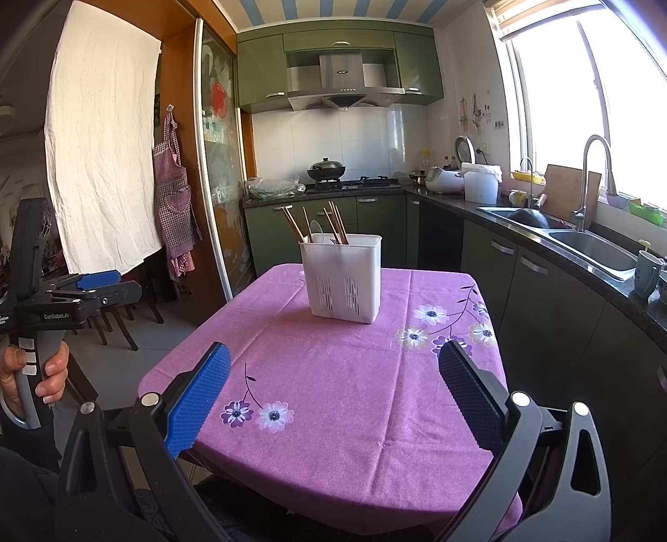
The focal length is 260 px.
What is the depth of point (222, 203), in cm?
156.2
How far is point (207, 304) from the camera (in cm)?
161.0
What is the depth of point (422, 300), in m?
0.543
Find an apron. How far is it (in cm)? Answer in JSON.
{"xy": [179, 230], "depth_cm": 130.5}
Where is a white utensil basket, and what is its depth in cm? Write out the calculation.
Location: (341, 273)
Edge pixels: (305, 277), (380, 278)
Size in the image = sqrt((380 - 305)^2 + (278 - 277)^2) = 75 px
Physical size ≈ 14.0 cm
Distance = focal length * physical size / size in the image = 260 * 14.0 / 75 = 48.5 cm
